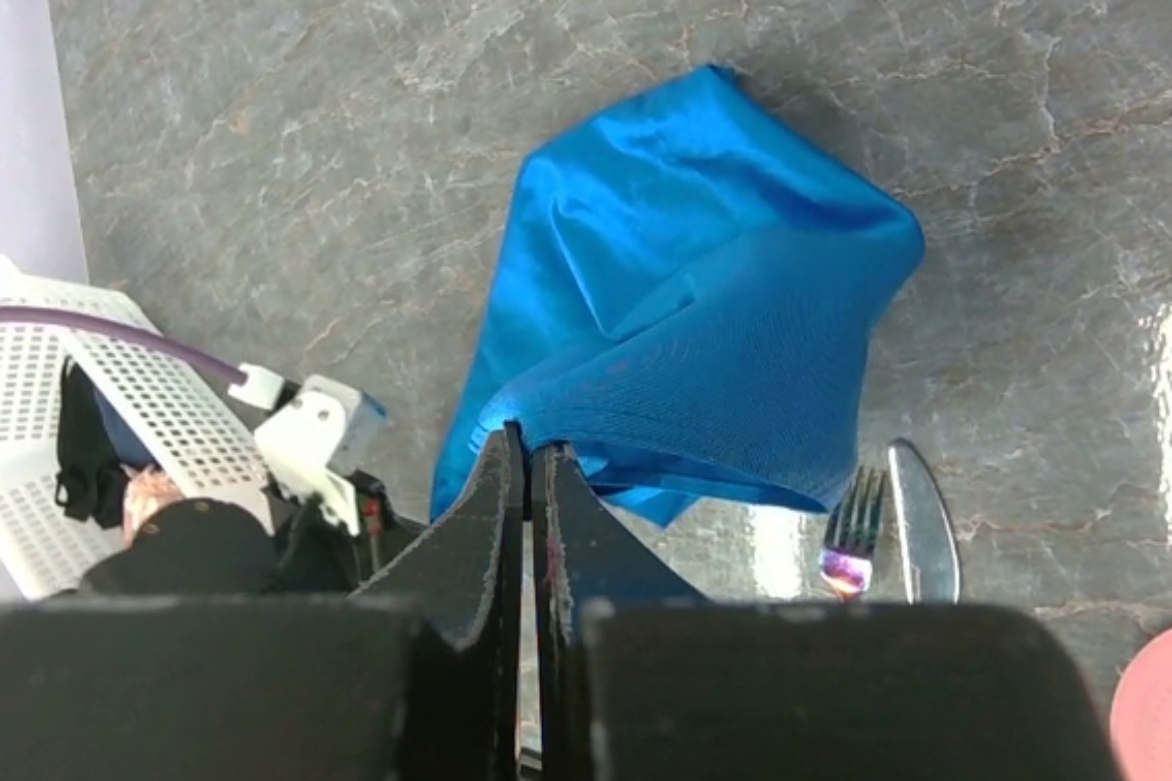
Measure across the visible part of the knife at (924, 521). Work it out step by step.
True span ≈ 2.2 cm
Opposite edges: (898, 525), (949, 518)
Apparent span = √((949 − 898)² + (525 − 518)²) = 51 px
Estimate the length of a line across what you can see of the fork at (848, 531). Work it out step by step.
True span ≈ 2.3 cm
Opposite edges: (827, 528), (877, 537)
Apparent span = √((877 − 827)² + (537 − 528)²) = 51 px
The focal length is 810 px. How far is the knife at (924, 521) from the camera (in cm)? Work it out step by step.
Distance = focal length × true span ÷ apparent span = 810 × 2.2 ÷ 51 = 34.9 cm
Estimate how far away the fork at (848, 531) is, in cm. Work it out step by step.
Distance = focal length × true span ÷ apparent span = 810 × 2.3 ÷ 51 = 36.5 cm
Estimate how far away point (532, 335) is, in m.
0.453
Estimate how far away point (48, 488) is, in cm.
75.5
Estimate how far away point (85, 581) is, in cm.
30.1
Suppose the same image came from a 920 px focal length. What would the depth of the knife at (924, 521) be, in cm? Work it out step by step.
Distance = focal length × true span ÷ apparent span = 920 × 2.2 ÷ 51 = 39.7 cm
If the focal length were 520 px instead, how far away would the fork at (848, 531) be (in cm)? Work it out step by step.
Distance = focal length × true span ÷ apparent span = 520 × 2.3 ÷ 51 = 23.5 cm
